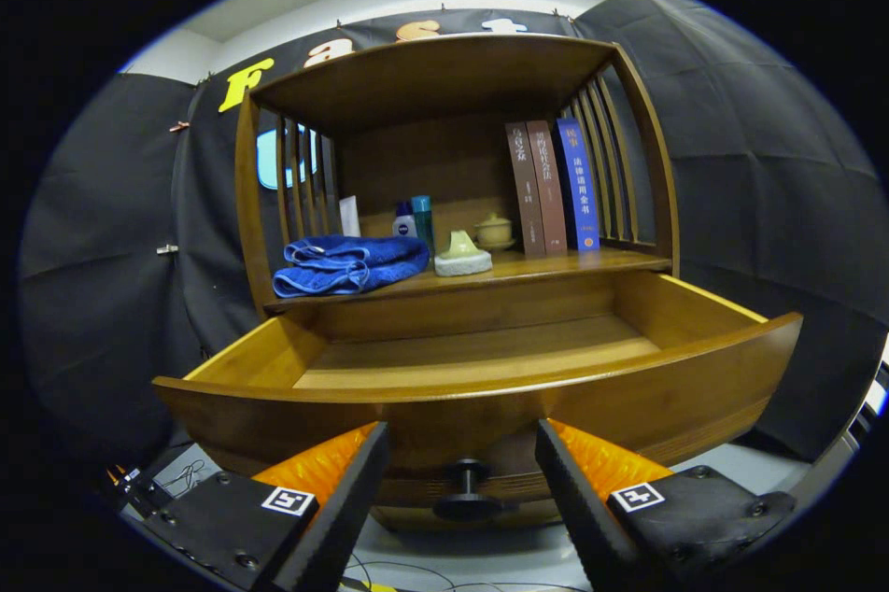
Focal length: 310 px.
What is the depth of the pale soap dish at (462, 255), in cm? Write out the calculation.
Physical size ≈ 6.1 cm
Edge pixels: (436, 255), (484, 250)
Apparent size = sqrt((484 - 436)^2 + (255 - 250)^2) = 48 px
Depth = focal length * physical size / apparent size = 310 * 6.1 / 48 = 39.4 cm
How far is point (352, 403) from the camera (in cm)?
13.6
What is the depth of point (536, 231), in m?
0.49
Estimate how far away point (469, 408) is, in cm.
13.7
